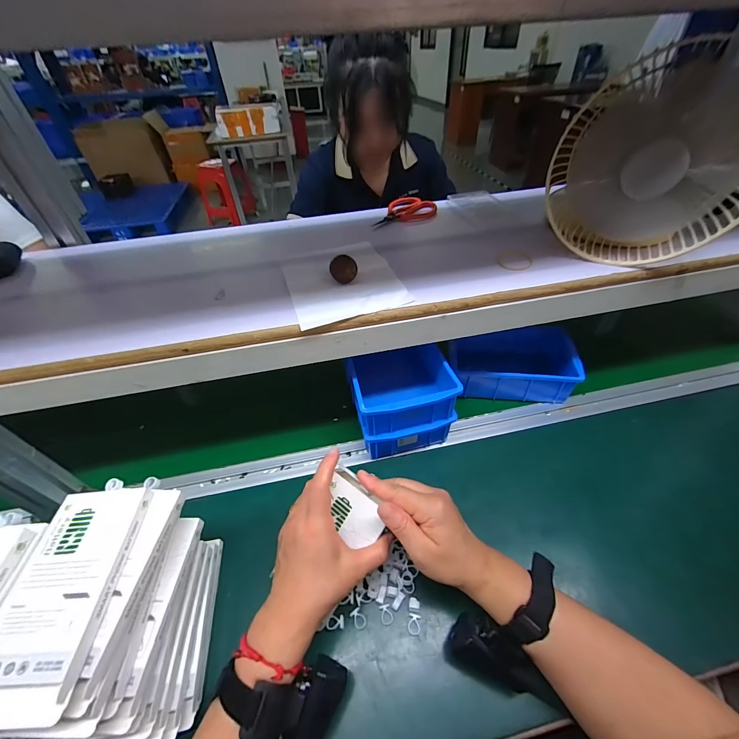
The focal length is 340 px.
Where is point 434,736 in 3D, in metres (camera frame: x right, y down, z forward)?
(0.059, 0.327, 0.291)

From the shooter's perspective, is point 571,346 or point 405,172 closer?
point 571,346

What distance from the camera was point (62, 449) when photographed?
61.3 centimetres

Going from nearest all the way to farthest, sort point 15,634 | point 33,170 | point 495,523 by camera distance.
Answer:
point 15,634
point 495,523
point 33,170

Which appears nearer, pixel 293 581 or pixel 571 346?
pixel 293 581

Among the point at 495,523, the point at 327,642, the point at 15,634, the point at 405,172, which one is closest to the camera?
the point at 15,634

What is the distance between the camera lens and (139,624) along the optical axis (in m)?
0.275

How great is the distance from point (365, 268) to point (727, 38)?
756 millimetres

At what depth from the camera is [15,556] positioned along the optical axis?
271 mm

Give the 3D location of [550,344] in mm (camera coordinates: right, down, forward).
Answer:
(312, -43, 571)

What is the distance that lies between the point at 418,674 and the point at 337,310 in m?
0.375

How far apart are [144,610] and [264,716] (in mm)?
129

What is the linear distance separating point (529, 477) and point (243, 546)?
389 mm

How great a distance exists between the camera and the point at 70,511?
0.306 meters

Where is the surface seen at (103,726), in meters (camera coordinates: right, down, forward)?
(-0.190, 0.256, 0.240)

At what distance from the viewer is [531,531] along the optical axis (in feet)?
1.356

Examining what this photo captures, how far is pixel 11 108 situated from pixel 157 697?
0.698 m

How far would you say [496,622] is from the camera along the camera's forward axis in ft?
0.984

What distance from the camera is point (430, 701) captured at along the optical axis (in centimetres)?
30.7

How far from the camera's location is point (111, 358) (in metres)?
0.342

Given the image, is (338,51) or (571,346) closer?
(571,346)

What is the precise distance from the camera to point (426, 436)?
0.481 metres

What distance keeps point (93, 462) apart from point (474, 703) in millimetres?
729
